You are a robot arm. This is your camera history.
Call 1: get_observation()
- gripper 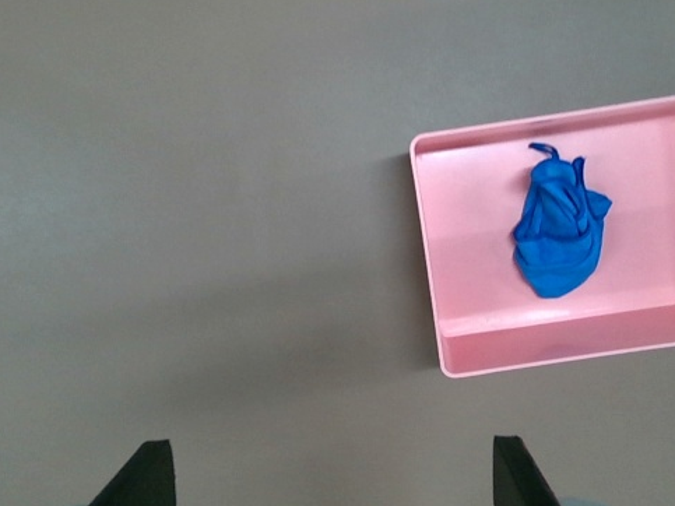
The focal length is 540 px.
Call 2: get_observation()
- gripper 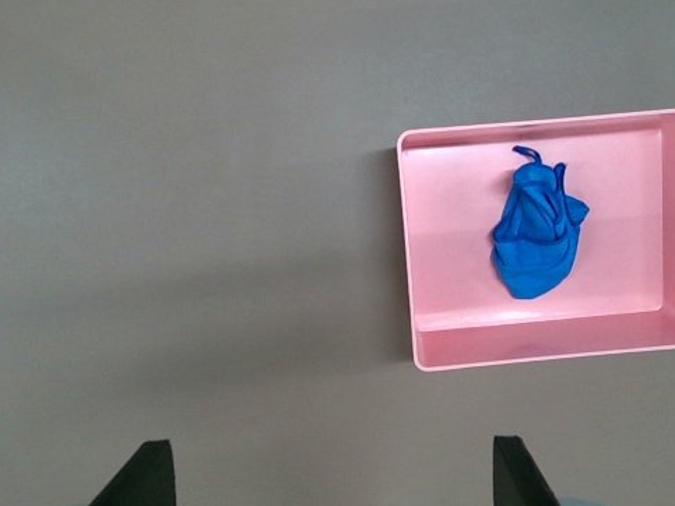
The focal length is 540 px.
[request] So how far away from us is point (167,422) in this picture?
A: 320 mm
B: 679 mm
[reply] B: 679 mm
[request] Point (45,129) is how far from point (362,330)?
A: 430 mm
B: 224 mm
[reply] A: 430 mm
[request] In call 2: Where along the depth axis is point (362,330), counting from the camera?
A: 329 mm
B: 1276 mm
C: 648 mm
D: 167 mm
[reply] C: 648 mm
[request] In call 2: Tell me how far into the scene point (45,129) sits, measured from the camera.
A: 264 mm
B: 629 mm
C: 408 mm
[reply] B: 629 mm
